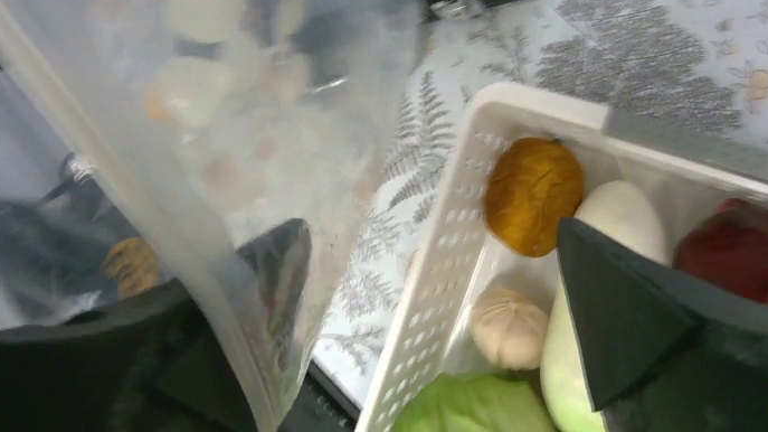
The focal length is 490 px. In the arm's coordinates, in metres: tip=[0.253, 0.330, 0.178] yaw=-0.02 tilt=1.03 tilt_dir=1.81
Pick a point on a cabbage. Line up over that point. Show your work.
Cabbage: pixel (467, 403)
Going straight down, the gripper lands at: (526, 222)
Gap right in the picture ≈ -0.026 m
Gap up in the picture ≈ -0.090 m
Picture right, in the arm's axes = (cos(yaw), sin(yaw)) = (cos(-0.02), sin(-0.02)) = (1.000, -0.020)
Picture up, in the arm's axes = (-sin(yaw), cos(yaw)) = (0.020, 1.000)
Move = gap right × picture right + gap up × picture up = -0.026 × (1.000, -0.020) + (-0.090) × (0.020, 1.000) = (-0.028, -0.089) m
New position = tip + move = (0.253, 0.330) + (-0.028, -0.089) = (0.225, 0.241) m
Distance to move = √((-0.028)² + (-0.089)²) = 0.093 m
Already lined up (within 0.02 m)? 0.093 ≥ 0.02, so no
